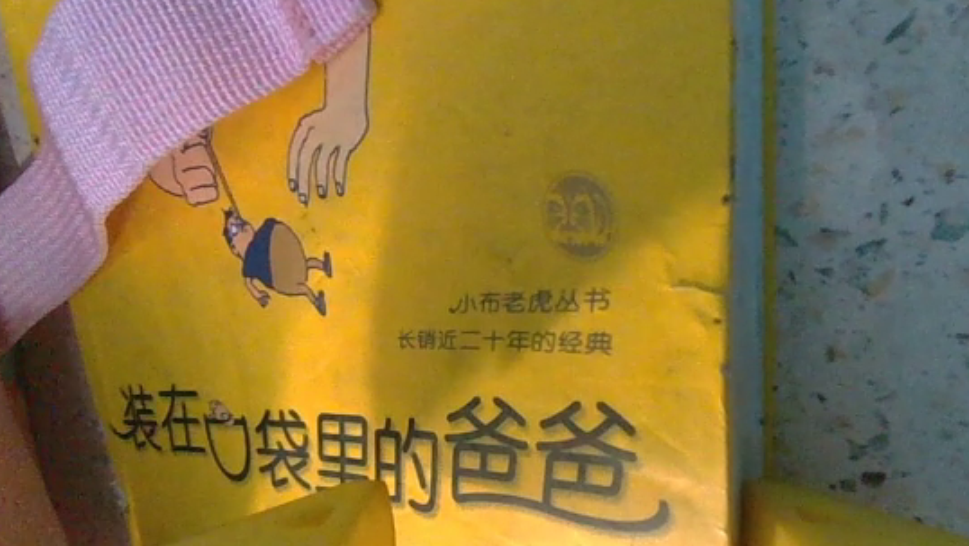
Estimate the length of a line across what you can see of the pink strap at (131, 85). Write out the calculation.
Real size ~ 2.5 cm
Edge pixels: (56, 4), (183, 142)
Apparent size = sqrt((183 - 56)**2 + (142 - 4)**2) = 188 px
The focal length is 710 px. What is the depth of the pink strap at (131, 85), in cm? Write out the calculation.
Distance from the camera = focal length * real size / apparent size = 710 * 2.5 / 188 = 9.4 cm
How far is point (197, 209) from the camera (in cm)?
11.6
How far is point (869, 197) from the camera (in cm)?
8.1
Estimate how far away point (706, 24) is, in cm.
6.8
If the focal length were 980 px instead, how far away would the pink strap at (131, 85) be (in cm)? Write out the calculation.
Distance from the camera = focal length * real size / apparent size = 980 * 2.5 / 188 = 13.0 cm
